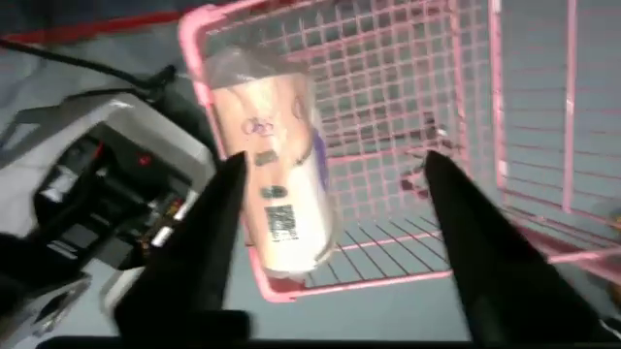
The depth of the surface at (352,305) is 1234 mm.
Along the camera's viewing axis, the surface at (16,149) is 712 mm out.
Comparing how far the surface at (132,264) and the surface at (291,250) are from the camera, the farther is the surface at (132,264).
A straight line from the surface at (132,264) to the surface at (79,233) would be 238 mm long.
